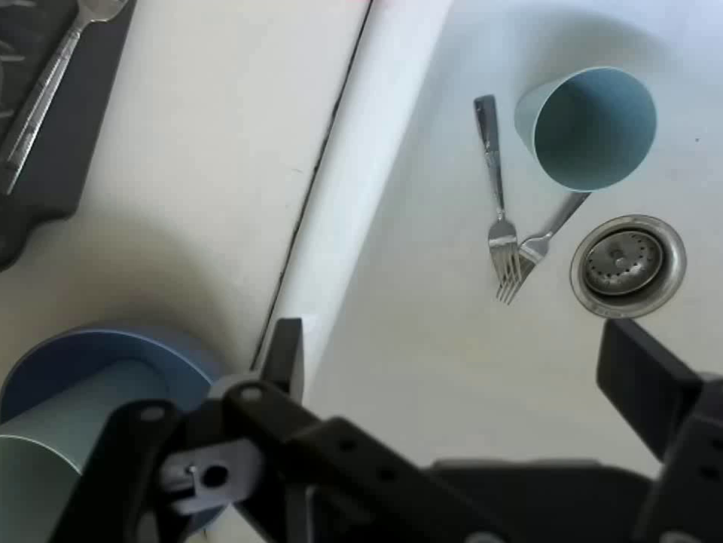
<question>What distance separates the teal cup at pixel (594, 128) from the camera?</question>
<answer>0.522 meters</answer>
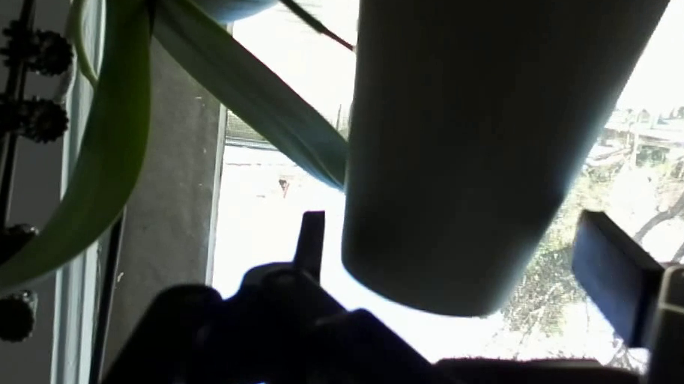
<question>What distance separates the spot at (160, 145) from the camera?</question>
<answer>0.262 meters</answer>
